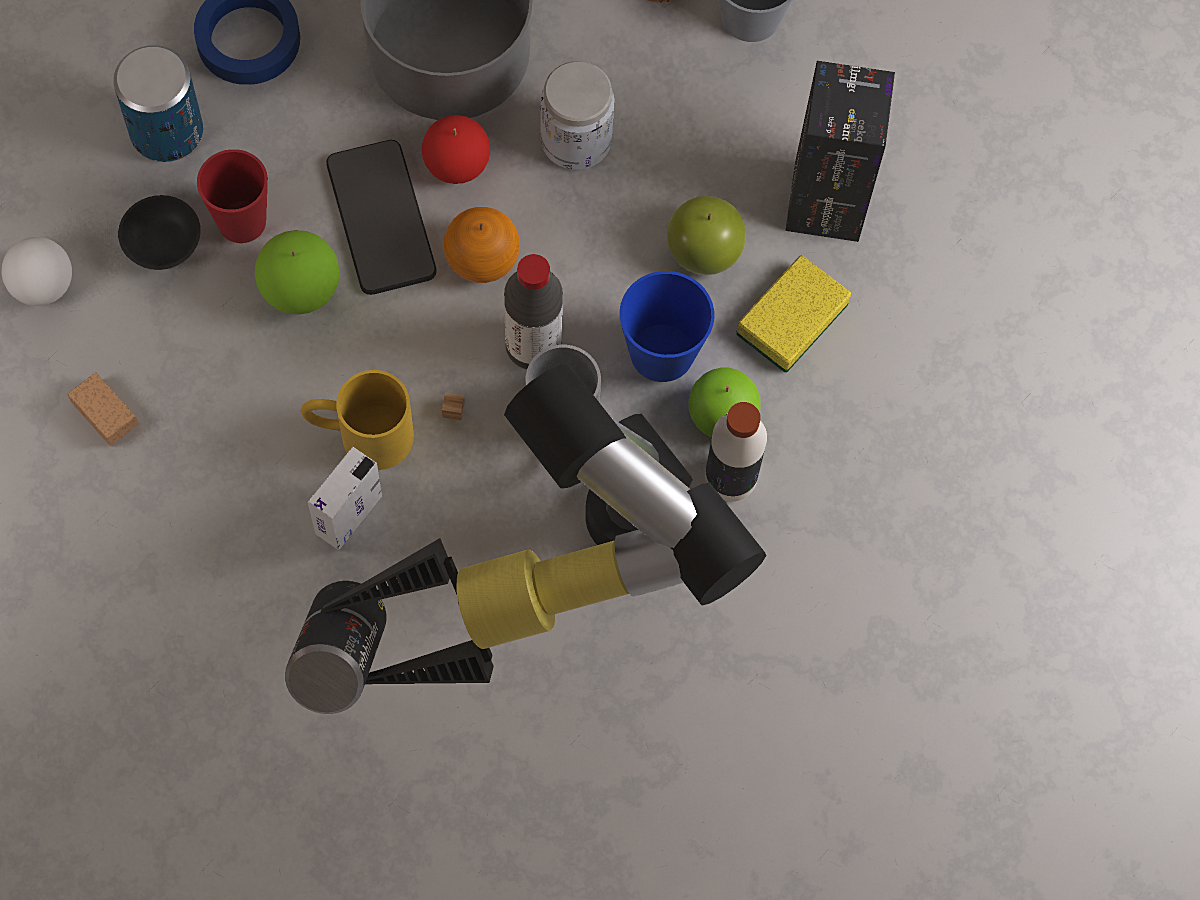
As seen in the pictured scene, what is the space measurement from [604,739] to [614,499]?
361 mm

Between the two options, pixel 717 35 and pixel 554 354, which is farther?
pixel 717 35

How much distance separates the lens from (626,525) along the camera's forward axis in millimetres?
2303

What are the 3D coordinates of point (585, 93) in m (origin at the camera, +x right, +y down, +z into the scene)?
(-0.014, -0.346, 2.402)

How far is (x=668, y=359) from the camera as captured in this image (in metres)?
2.323

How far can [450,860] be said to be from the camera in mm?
2232

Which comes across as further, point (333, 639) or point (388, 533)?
point (388, 533)

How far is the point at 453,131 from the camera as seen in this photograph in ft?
7.967

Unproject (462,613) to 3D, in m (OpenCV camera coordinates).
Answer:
(-0.113, 0.135, 2.036)

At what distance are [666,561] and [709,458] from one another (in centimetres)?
32.2

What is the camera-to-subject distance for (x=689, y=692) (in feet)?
7.528

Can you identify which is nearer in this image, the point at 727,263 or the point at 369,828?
the point at 369,828

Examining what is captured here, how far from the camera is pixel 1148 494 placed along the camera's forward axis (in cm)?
237.8

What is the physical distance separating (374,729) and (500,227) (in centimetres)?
49.9

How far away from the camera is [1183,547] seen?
235.9 cm

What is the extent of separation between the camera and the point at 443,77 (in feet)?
7.931

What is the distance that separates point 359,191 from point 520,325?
263 millimetres
